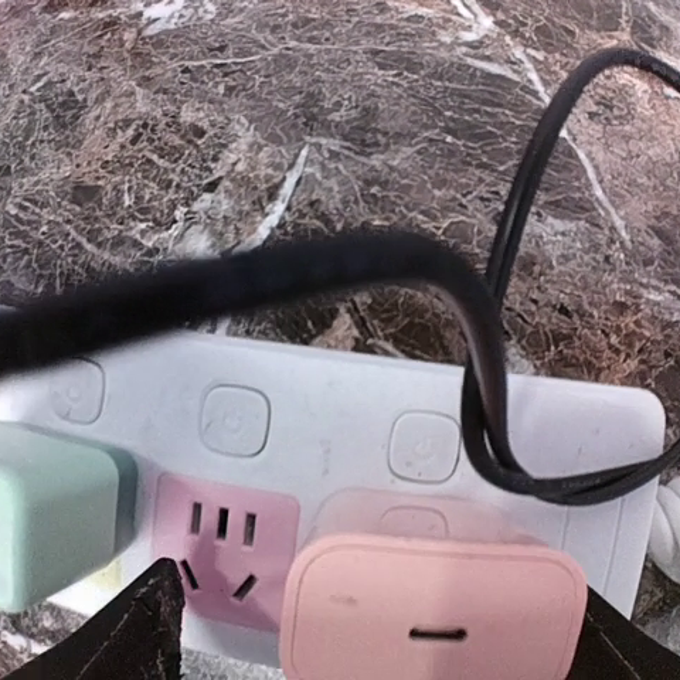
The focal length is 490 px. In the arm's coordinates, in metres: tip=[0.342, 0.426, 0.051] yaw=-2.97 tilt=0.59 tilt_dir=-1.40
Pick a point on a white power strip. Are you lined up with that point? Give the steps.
White power strip: pixel (302, 424)
Spot straight below the gripper: (355, 587)
Error right in the image: about -0.011 m
Error up in the image: about 0.035 m
Image right, in the arm's axes = (cos(yaw), sin(yaw)) = (cos(-2.97), sin(-2.97)) = (-0.985, -0.171)
Image up, in the arm's axes = (-sin(yaw), cos(yaw)) = (0.171, -0.985)
Move = error right * image right + error up * image up = -0.011 * (-0.985, -0.171) + 0.035 * (0.171, -0.985) = (0.017, -0.033) m
New position = tip + move = (0.342, 0.426) + (0.017, -0.033) = (0.359, 0.393) m
Length of the move = sqrt(0.017^2 + (-0.033)^2) = 0.037 m
Lined up (within 0.02 m)? 0.037 >= 0.02, so no
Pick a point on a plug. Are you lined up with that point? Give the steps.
Plug: pixel (24, 509)
Spot straight below the gripper: (355, 587)
Error right in the image: about -0.050 m
Error up in the image: about 0.022 m
Image right, in the arm's axes = (cos(yaw), sin(yaw)) = (cos(-2.97), sin(-2.97)) = (-0.985, -0.171)
Image up, in the arm's axes = (-sin(yaw), cos(yaw)) = (0.171, -0.985)
Move = error right * image right + error up * image up = -0.050 * (-0.985, -0.171) + 0.022 * (0.171, -0.985) = (0.053, -0.013) m
New position = tip + move = (0.342, 0.426) + (0.053, -0.013) = (0.395, 0.413) m
Length of the move = sqrt(0.053^2 + (-0.013)^2) = 0.055 m
Lined up (within 0.02 m)? 0.055 >= 0.02, so no
